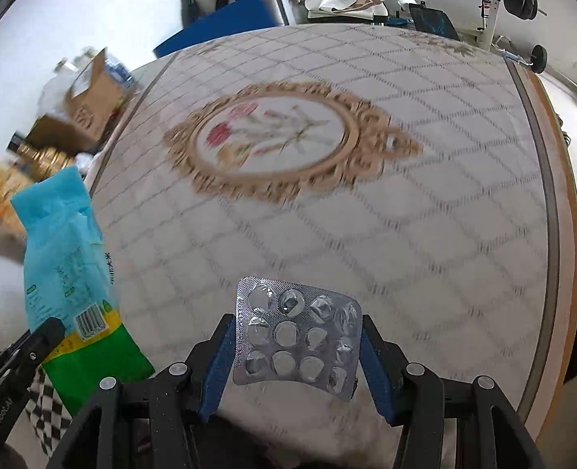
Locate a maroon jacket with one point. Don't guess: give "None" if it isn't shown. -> None
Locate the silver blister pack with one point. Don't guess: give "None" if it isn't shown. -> <297, 337>
